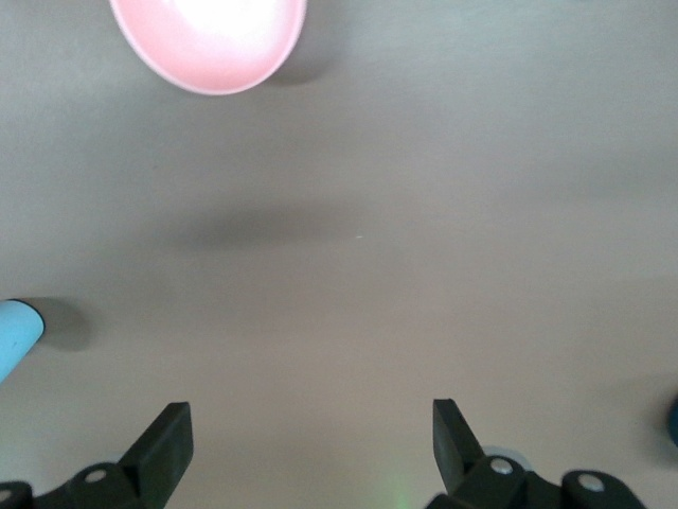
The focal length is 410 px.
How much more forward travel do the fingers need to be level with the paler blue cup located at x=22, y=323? About 273 mm
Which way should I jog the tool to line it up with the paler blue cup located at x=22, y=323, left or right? Left
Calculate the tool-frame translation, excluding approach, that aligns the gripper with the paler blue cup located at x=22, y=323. Left by 330 mm; down by 45 mm
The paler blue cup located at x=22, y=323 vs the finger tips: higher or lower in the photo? Higher
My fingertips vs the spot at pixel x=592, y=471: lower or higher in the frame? Higher
